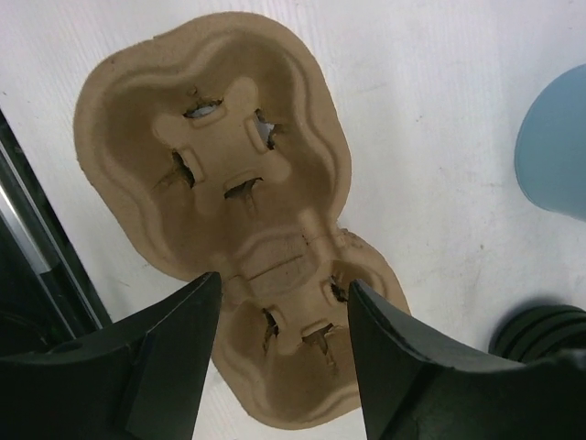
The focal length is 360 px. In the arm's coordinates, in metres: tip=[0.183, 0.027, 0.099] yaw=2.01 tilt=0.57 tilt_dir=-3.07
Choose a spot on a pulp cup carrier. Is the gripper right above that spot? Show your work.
Pulp cup carrier: at (244, 174)
Where the gripper would land: (270, 243)
Error right in the image ≈ -0.008 m
Error up in the image ≈ 0.025 m
Image right, in the arm's axes = (cos(yaw), sin(yaw)) = (cos(2.01), sin(2.01)) = (-0.425, 0.905)
Image up, in the arm's axes = (-sin(yaw), cos(yaw)) = (-0.905, -0.425)
Move = error right · image right + error up · image up = -0.008 · (-0.425, 0.905) + 0.025 · (-0.905, -0.425) = (-0.019, -0.018) m
Goal = tip + move = (0.183, 0.027) + (-0.019, -0.018) = (0.164, 0.009) m
Distance to move = √((-0.019)² + (-0.018)²) = 0.026 m
Lined up (within 0.02 m)? 0.026 ≥ 0.02, so no
